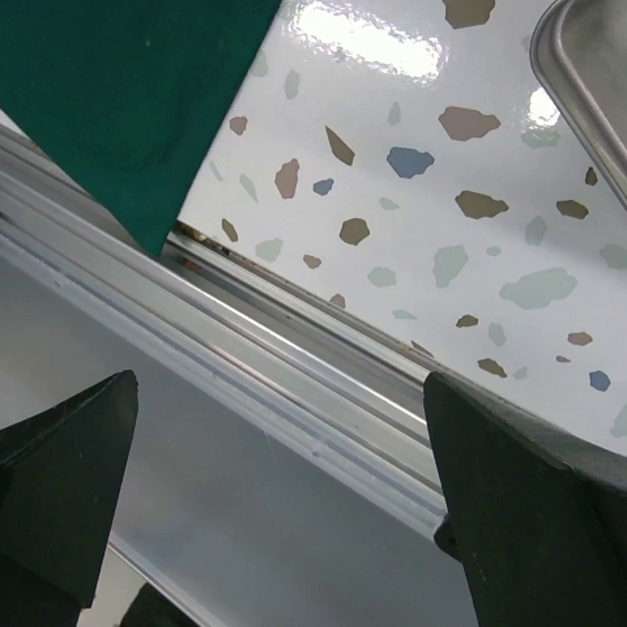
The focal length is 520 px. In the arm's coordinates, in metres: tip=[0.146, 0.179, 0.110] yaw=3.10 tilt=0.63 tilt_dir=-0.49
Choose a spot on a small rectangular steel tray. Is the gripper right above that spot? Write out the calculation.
Small rectangular steel tray: pixel (611, 59)
Spot straight below the gripper: (414, 245)
Gap right in the image ≈ 0.051 m
Gap up in the image ≈ 0.077 m
Image right, in the arm's axes = (cos(yaw), sin(yaw)) = (cos(3.10), sin(3.10)) = (-0.999, 0.042)
Image up, in the arm's axes = (-sin(yaw), cos(yaw)) = (-0.042, -0.999)
Move = gap right × image right + gap up × image up = 0.051 × (-0.999, 0.042) + 0.077 × (-0.042, -0.999) = (-0.054, -0.075) m
Goal = tip + move = (0.146, 0.179) + (-0.054, -0.075) = (0.092, 0.104) m
Distance to move = √((-0.054)² + (-0.075)²) = 0.092 m
Lined up (within 0.02 m)? 0.092 ≥ 0.02, so no
